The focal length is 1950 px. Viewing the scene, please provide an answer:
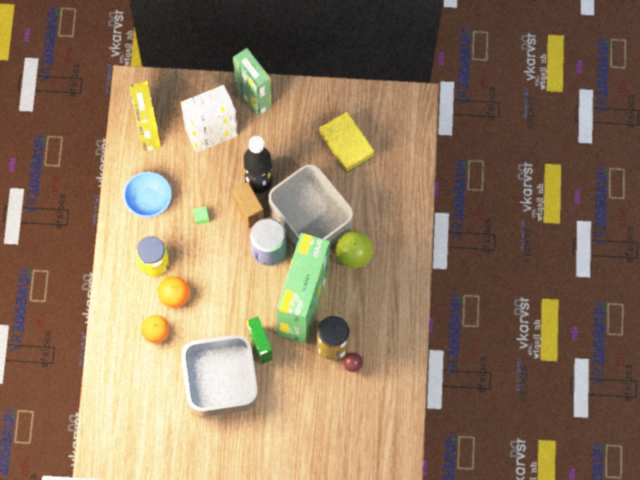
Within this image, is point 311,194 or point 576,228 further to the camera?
point 576,228

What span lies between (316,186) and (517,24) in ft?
3.689

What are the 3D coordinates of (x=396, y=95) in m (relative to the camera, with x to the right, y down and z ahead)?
(0.170, -0.321, 4.338)

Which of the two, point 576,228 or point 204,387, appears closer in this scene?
point 204,387

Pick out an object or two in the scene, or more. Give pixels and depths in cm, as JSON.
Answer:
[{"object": "bottle", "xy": [258, 166], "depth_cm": 411.8}]

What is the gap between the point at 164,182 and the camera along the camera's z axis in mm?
4237

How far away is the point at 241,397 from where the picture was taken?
4119 millimetres

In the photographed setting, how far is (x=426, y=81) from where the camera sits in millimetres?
5049

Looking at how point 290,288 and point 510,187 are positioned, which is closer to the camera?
point 290,288

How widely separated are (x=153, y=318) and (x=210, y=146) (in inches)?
16.70

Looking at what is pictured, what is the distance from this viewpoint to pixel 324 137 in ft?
14.045

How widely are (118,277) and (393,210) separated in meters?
0.614

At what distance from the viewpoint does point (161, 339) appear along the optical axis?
4.124 meters

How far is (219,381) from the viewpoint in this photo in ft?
13.547

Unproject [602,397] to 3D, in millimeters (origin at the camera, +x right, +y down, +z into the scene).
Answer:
(700, 390, 4840)

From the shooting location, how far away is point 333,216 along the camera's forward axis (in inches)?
167.16

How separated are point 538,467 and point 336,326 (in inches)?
38.15

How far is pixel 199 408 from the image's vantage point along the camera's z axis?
405.7cm
